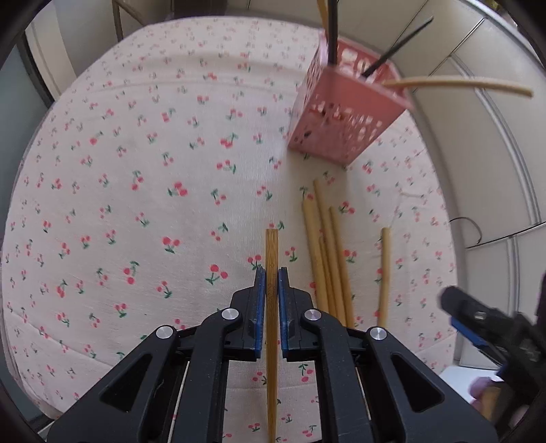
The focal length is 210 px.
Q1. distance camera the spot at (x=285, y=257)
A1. 16.6 centimeters.

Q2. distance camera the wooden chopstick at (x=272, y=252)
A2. 12.8 centimeters.

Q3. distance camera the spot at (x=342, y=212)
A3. 18.9 centimeters.

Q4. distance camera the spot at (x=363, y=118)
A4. 13.6 centimeters.

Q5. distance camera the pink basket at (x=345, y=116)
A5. 13.9 centimeters.

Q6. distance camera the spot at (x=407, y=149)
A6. 24.8 centimeters.

